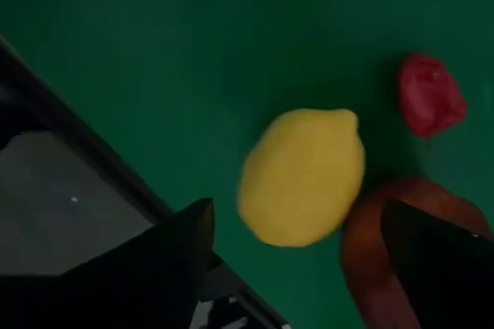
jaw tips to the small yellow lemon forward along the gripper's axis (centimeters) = 2
